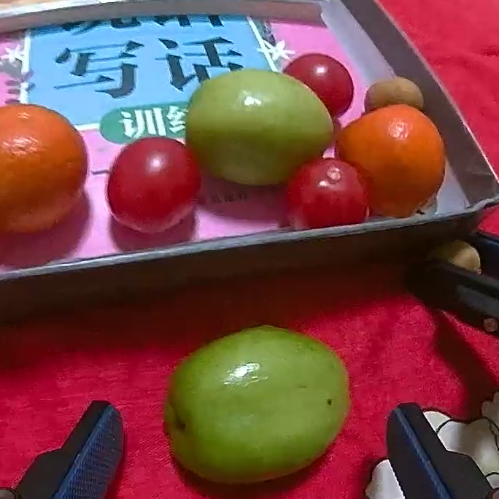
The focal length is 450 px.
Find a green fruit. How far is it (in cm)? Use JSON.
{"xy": [257, 402], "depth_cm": 10.8}
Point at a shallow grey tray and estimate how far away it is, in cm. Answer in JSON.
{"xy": [375, 43], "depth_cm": 20.5}
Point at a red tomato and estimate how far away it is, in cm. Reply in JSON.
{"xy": [152, 187], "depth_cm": 12.5}
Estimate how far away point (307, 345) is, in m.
0.120
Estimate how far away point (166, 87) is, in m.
0.170
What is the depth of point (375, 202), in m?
0.152
